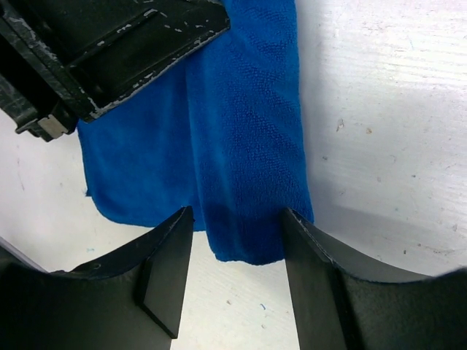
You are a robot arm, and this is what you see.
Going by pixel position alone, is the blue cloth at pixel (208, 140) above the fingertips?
Yes.
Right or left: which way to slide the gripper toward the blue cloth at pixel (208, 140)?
Going by the photo, left.
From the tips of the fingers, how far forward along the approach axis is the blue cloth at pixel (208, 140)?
Still 1.4 in.
